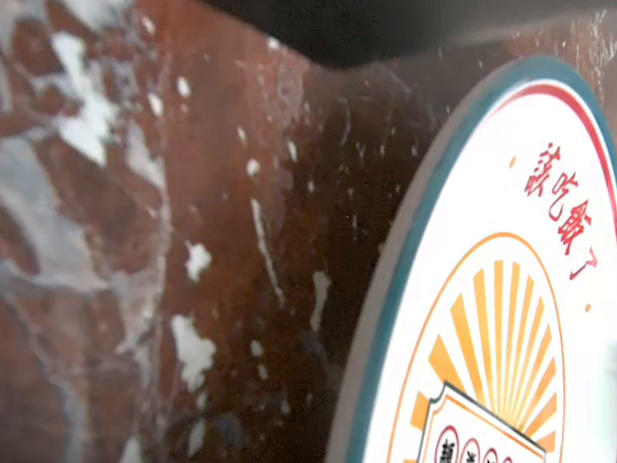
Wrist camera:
In camera coordinates, the spot at [480, 241] has a depth of 13 cm.
Checking the spot at [558, 90] against the spot at [55, 211], the one with less depth is the spot at [55, 211].
The spot at [86, 296] has a depth from the camera of 7 cm.
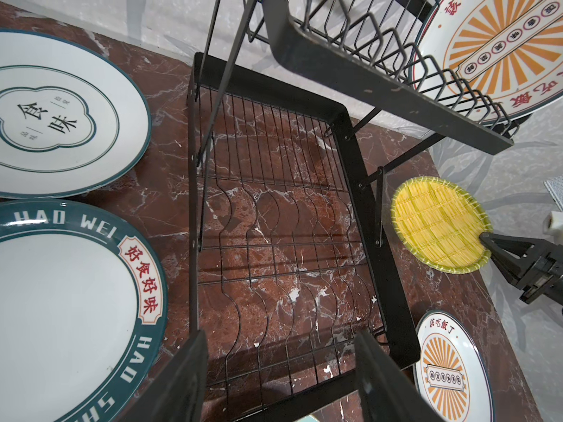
In camera coordinates, the spot at [45, 124] has a depth of 26 cm.
Checking the spot at [74, 263] against the spot at [182, 18], the one with less depth is the spot at [74, 263].
The spot at [175, 267] has a depth from the camera of 27 cm.
